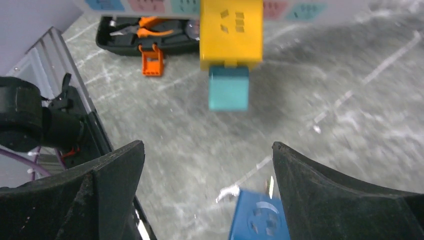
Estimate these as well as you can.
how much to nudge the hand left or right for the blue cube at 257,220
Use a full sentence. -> Taken left-right from the claw, the blue cube at 257,220 is located 4.5 cm to the right.
